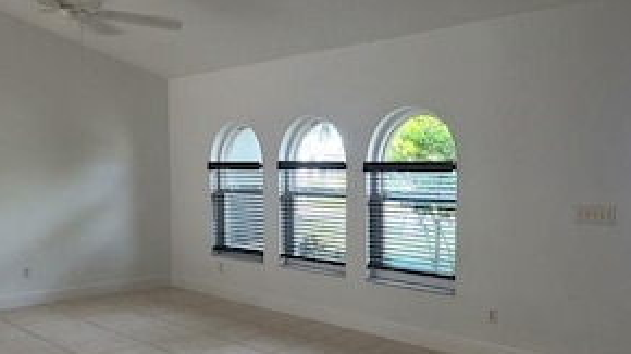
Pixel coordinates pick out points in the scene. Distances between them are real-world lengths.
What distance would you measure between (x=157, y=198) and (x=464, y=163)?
4357 millimetres

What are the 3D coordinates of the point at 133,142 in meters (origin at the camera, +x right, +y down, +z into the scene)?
(-1.99, -0.38, 7.27)

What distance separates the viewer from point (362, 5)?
4303mm

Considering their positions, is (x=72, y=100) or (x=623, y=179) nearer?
(x=623, y=179)

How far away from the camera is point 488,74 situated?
410cm

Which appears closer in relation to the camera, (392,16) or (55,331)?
(392,16)

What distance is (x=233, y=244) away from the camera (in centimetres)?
689

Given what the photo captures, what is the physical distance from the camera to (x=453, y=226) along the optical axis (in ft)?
14.9

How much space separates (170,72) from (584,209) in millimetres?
5152

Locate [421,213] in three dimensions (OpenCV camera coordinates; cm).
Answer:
(92, 32, 481)

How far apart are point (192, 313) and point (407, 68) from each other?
3.28m

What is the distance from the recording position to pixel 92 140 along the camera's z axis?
276 inches

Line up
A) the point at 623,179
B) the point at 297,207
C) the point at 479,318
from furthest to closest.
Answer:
the point at 297,207 → the point at 479,318 → the point at 623,179

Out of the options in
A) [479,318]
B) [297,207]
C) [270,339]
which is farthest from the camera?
[297,207]

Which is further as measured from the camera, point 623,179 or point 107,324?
point 107,324

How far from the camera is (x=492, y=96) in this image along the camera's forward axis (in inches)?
161

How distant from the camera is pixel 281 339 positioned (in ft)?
16.4

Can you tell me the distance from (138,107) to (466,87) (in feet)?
14.2

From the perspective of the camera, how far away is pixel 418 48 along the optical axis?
15.1ft

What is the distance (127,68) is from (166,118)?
0.69m

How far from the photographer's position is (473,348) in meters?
4.21

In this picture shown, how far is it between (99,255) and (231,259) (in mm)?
1528

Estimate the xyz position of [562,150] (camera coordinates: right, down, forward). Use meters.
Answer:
(1.67, -0.18, 3.67)
